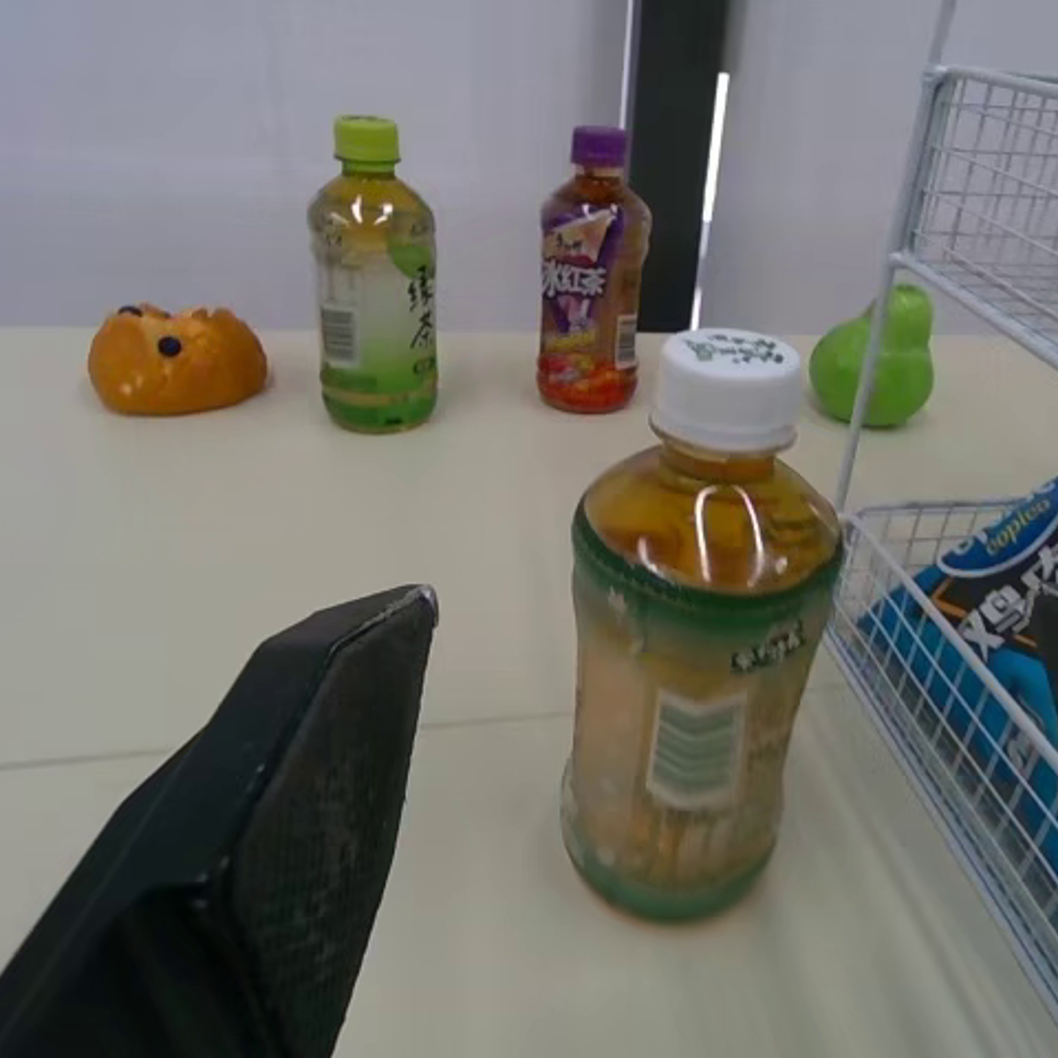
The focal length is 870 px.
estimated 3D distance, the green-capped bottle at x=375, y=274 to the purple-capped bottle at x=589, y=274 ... 113 mm.
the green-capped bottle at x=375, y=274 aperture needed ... 59 mm.
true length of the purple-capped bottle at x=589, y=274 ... 156 mm.
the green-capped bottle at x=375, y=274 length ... 156 mm.
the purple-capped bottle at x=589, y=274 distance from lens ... 476 mm.
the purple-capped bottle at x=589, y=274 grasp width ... 56 mm.
